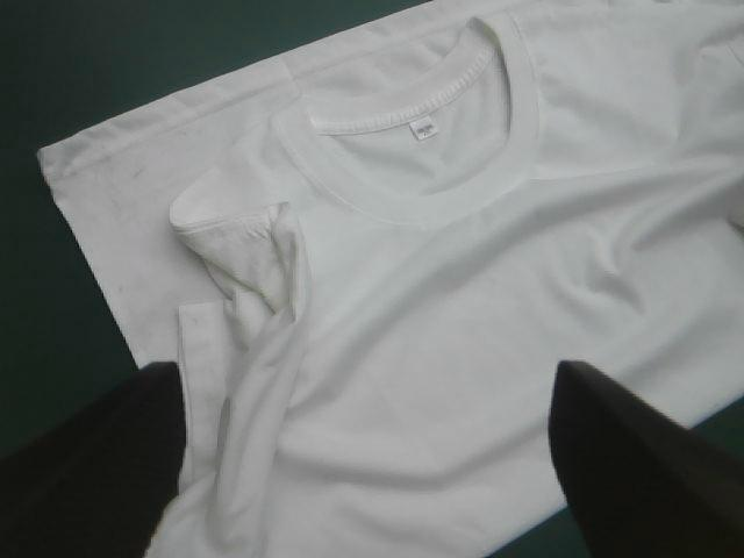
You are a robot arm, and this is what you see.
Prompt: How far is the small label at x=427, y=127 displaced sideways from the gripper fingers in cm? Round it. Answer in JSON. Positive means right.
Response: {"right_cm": 4}

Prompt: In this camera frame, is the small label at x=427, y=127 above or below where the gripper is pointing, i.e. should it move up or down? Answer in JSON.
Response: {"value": "up"}

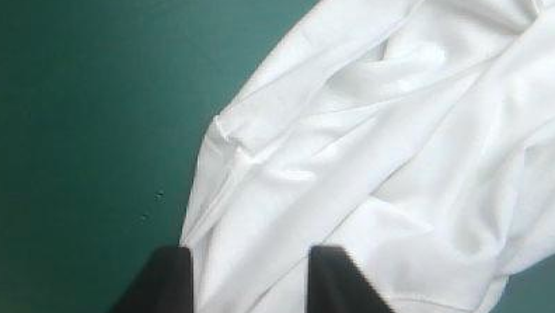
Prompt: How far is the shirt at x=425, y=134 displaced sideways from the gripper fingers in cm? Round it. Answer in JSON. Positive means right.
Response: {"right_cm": 9}

